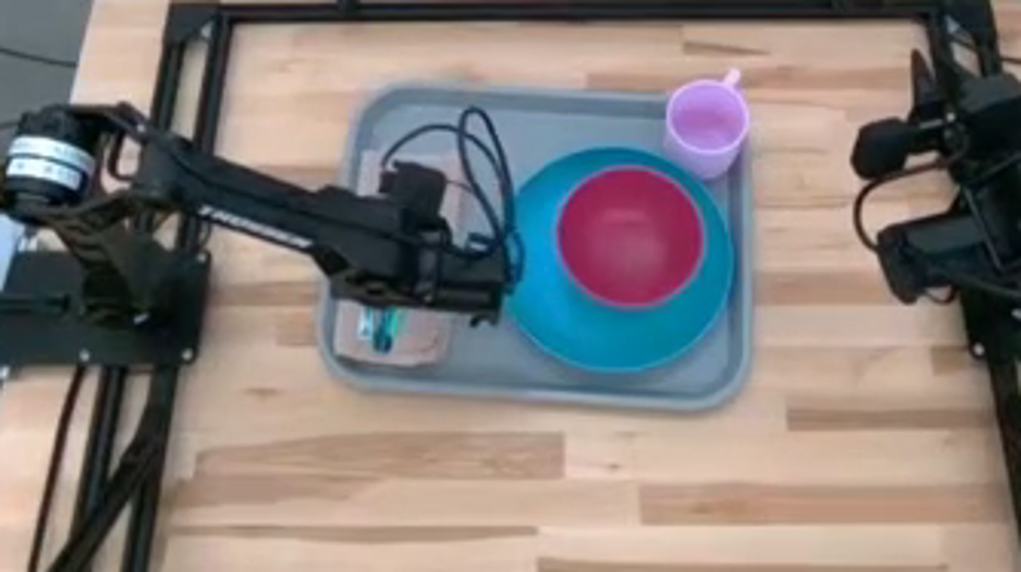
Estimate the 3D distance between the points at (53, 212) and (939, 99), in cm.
67.9
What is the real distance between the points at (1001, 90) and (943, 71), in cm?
11.2
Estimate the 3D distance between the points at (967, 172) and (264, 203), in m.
0.549
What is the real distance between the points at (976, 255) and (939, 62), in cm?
19.4
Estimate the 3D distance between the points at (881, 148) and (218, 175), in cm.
51.5
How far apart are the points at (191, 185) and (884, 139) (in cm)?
53.3
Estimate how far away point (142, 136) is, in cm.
68.7
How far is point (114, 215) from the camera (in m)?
0.682
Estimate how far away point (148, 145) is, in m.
0.684
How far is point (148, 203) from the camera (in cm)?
67.6
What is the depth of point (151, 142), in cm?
68.4
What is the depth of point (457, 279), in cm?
83.3
